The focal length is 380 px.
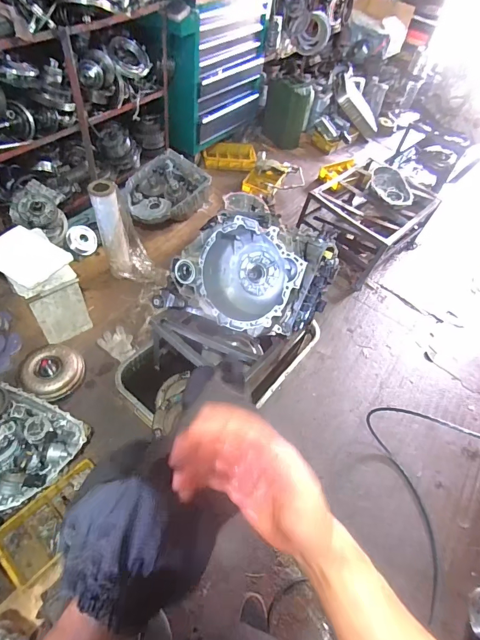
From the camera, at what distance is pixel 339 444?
1491 millimetres

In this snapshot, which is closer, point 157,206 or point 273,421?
point 273,421

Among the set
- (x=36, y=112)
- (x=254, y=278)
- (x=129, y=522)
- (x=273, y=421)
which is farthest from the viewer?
(x=36, y=112)

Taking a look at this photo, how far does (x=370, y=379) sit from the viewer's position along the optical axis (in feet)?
5.486

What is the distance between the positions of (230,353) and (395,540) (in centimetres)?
87.0

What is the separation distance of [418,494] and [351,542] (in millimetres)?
1300

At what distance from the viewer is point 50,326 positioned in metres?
1.560

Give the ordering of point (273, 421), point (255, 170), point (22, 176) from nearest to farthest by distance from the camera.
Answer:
point (273, 421) < point (22, 176) < point (255, 170)

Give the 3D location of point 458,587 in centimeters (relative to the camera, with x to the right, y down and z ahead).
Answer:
(72.3, 88.4, 124.3)

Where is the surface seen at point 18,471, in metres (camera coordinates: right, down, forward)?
(-0.664, 0.455, 1.126)

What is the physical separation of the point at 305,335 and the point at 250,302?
438 millimetres

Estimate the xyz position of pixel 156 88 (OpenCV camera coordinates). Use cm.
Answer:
(-46.6, -129.5, 210.2)

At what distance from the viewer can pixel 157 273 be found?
192.9 cm

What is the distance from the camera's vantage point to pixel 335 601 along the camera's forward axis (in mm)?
325

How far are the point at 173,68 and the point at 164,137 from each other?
35.9 centimetres

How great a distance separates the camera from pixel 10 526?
1.200 meters

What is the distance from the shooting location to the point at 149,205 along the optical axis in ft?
6.772

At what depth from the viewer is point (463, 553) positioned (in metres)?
1.297

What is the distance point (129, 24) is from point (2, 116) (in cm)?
81.7

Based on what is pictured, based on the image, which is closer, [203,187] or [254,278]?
[254,278]

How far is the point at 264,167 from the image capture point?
2.449 m

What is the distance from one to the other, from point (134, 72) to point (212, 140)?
2.400 ft

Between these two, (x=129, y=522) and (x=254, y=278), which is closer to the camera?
(x=129, y=522)
